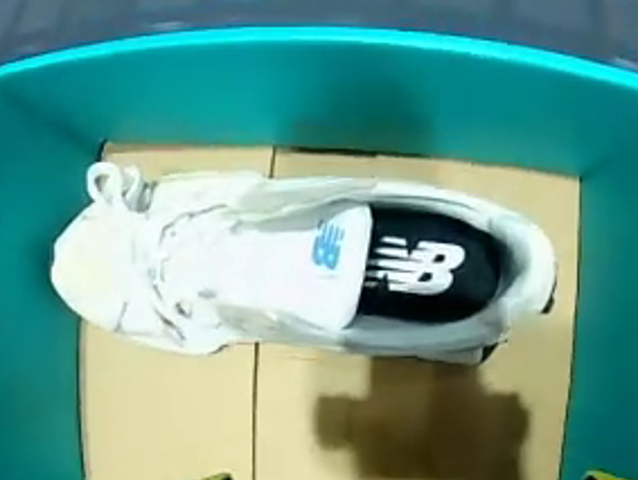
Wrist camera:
Depth order question: does point (131,449) come after point (93,80) going away from the camera? Return JSON.
=> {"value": true}
Which has the larger depth value, point (621,390) or point (485,352)? Return JSON.
=> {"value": "point (485,352)"}
From this vantage point, how far off is point (578,215) (millimetres)? Return JSON.
=> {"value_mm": 292}
How much distance separates the camera from point (170,476) (millimetres)? Return JSON.
=> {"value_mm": 300}
If you measured straight from point (578,215) to point (485,352) with a ruler, what would you get (millimetres)? Return JSON.
=> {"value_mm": 116}
dist point (93,80) to point (170,476) (millimetres)? Return JSON.
=> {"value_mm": 260}
Give me the range from the camera to point (524,467). (in millimetres) Return JSON.
=> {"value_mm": 269}
